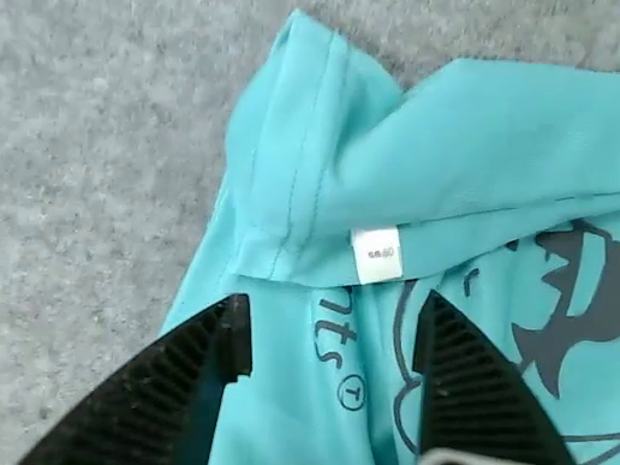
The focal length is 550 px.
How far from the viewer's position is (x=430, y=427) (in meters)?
0.090

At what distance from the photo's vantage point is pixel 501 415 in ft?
0.303

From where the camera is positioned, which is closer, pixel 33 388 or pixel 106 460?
pixel 106 460

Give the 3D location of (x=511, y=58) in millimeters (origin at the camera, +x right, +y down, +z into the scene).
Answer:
(66, -58, 186)

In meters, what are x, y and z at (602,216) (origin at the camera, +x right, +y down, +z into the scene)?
(0.098, -0.005, 0.191)

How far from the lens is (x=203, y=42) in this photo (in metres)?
0.171

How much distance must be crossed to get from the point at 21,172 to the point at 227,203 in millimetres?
66

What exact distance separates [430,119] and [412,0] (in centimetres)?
4.6

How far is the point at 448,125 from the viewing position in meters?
0.162

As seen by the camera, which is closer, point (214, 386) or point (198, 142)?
point (214, 386)

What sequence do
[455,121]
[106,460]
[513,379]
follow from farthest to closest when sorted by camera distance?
[455,121], [513,379], [106,460]

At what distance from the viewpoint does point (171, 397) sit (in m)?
0.095

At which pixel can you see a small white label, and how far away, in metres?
(376, 256), 0.166 metres

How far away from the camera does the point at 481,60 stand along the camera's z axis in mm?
168

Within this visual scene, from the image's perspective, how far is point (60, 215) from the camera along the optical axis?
17.1 cm

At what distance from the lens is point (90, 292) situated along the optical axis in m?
0.175

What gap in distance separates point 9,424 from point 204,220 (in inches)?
3.67

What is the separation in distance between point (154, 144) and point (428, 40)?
0.313 feet
